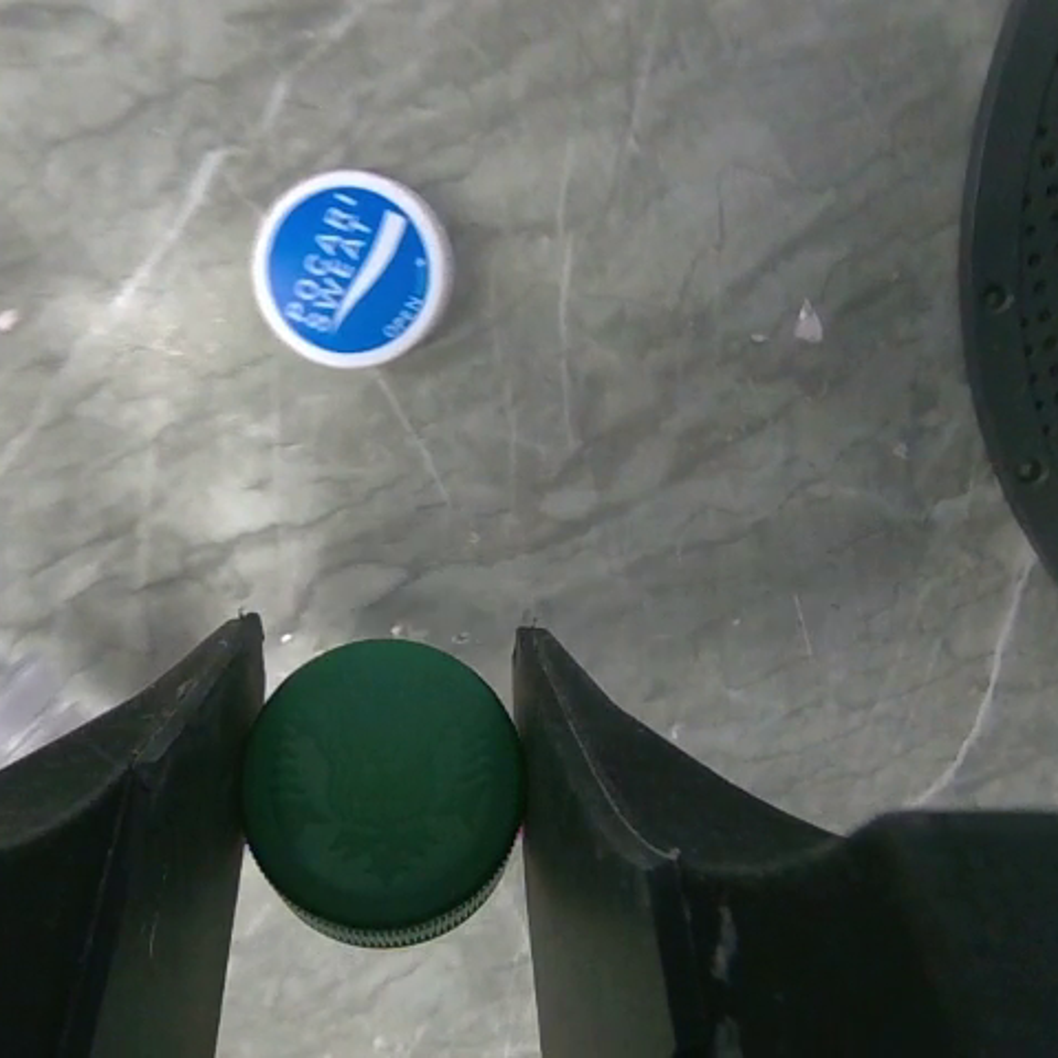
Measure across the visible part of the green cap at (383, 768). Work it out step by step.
Physical size ≈ 4.1 cm
Endpoints: (383, 640), (383, 946)
Size in the image = 946 − 640 = 306 px
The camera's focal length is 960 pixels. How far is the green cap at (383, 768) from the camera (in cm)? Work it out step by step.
Depth = focal length × physical size / size in the image = 960 × 4.1 / 306 = 12.9 cm
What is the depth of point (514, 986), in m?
0.194
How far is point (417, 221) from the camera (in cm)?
14.0
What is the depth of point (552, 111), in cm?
14.9
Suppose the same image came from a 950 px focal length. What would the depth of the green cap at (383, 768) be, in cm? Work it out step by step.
Depth = focal length × physical size / size in the image = 950 × 4.1 / 306 = 12.7 cm
